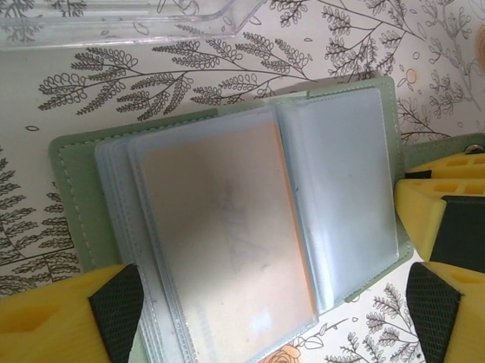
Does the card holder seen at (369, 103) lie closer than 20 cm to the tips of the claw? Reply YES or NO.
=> YES
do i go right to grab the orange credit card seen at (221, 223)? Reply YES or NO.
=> NO
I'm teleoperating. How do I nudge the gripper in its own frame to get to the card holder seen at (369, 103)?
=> right by 49 mm / up by 21 mm / forward by 96 mm
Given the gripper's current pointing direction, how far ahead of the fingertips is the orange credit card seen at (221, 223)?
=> 33 mm
